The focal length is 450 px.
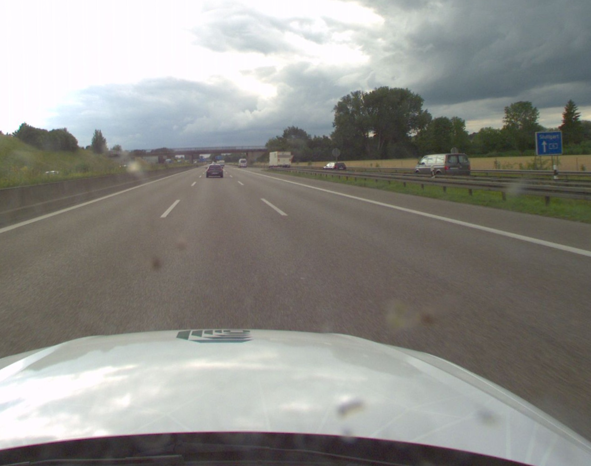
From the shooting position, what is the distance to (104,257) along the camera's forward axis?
7.16m

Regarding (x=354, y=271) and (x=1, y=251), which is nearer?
(x=354, y=271)

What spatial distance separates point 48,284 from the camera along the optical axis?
5462 millimetres

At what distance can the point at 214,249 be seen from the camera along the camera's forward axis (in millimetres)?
7972

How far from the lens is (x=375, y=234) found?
394 inches

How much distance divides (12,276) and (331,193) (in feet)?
57.4

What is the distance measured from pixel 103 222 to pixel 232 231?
404cm

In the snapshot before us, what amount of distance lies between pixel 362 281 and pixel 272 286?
115 cm

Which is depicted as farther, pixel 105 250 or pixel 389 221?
pixel 389 221

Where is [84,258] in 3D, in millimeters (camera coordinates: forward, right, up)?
(7128, -3527, -447)

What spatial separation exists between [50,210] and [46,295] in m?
10.9

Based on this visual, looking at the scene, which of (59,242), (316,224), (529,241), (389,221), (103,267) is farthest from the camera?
(389,221)

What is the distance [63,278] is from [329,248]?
4.46 metres

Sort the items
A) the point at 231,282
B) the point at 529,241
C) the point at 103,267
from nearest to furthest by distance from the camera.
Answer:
the point at 231,282
the point at 103,267
the point at 529,241

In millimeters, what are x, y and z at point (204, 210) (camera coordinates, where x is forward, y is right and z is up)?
(14256, -2955, 679)

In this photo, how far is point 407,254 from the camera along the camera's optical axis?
7.93 meters

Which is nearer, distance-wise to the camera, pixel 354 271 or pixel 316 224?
pixel 354 271

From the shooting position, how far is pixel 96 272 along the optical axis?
242 inches

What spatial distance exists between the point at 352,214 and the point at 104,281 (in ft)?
29.3

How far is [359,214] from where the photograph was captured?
13579 mm

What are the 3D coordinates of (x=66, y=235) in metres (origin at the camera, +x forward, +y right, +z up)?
(9.22, -5.02, -0.12)

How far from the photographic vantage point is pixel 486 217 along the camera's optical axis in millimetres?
13086

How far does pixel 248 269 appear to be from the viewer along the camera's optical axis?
6.58 meters
